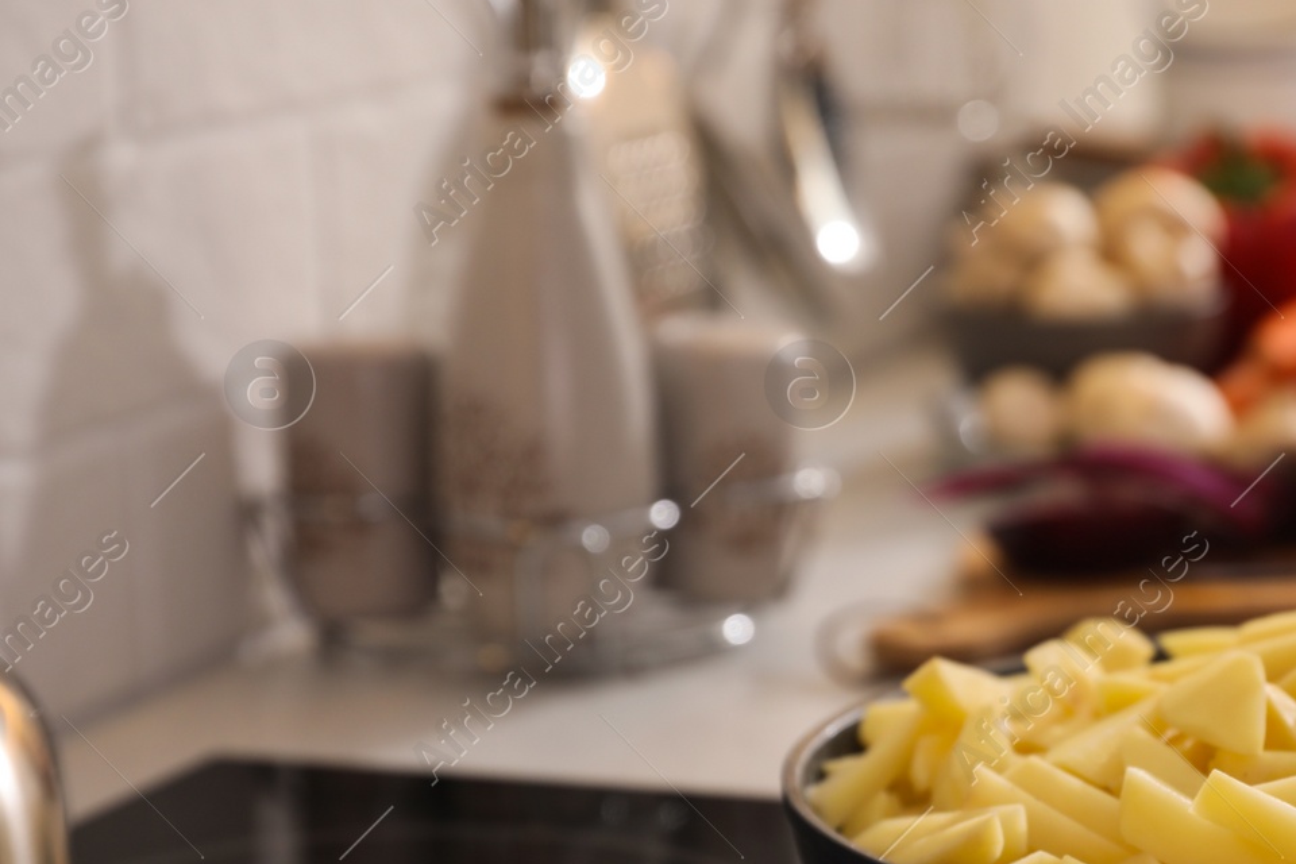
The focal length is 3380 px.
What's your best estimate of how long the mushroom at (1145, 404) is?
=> 0.07 m
